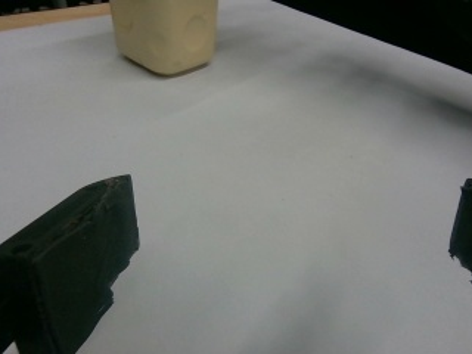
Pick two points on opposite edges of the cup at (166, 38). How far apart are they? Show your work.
Physical span ≈ 9.8 cm
Edges: (115, 38), (214, 38)
Span in pixels = 214 - 115 = 99 px
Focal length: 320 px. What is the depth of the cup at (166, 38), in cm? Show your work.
Depth = focal length × physical span / span in pixels = 320 × 9.8 / 99 = 31.7 cm
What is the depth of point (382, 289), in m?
0.185
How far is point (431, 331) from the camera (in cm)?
17.1
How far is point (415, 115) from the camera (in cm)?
35.9
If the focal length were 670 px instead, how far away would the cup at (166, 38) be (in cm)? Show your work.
Depth = focal length × physical span / span in pixels = 670 × 9.8 / 99 = 66.3 cm
